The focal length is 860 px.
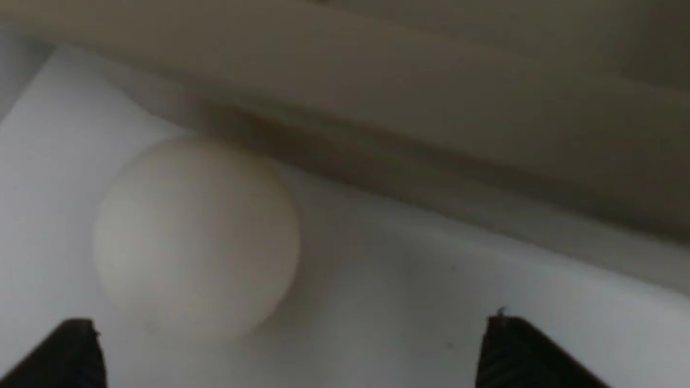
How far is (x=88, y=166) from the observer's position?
220mm

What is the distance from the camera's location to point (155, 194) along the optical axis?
16.5 centimetres

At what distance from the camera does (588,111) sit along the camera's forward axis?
0.314ft

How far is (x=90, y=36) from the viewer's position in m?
0.115

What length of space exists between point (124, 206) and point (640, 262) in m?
0.100

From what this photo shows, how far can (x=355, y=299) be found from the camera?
0.630 ft

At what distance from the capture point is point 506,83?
0.323 feet

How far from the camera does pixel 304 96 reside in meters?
0.104

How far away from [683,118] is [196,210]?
0.095m

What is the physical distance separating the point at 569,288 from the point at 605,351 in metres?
0.014

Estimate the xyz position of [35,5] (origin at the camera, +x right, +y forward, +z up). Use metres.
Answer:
(-0.044, 0.118, 0.027)

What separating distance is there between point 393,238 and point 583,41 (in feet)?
0.218

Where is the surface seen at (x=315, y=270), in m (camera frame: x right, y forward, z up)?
(-0.007, 0.196, -0.017)

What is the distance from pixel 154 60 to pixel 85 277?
4.20 inches

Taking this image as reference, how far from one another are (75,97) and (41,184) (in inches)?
1.08

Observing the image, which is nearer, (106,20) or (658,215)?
(658,215)

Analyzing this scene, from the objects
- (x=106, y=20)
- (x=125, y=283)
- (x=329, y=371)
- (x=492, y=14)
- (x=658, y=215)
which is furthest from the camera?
(x=492, y=14)

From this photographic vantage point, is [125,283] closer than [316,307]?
Yes

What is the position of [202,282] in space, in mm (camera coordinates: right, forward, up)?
(-27, 164, -17)

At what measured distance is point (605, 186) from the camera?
94mm

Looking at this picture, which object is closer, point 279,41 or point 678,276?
point 279,41

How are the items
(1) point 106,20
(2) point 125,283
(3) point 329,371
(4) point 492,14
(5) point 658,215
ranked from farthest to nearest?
1. (4) point 492,14
2. (3) point 329,371
3. (2) point 125,283
4. (1) point 106,20
5. (5) point 658,215

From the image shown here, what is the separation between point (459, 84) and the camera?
0.100m
